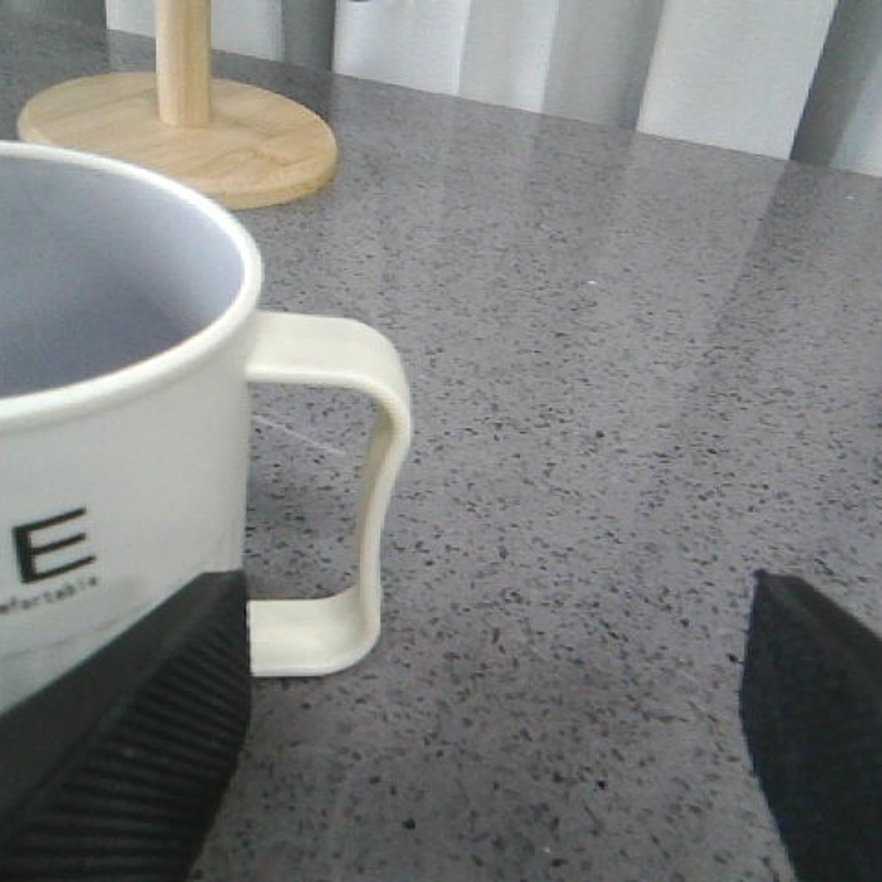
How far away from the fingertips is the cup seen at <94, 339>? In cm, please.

11

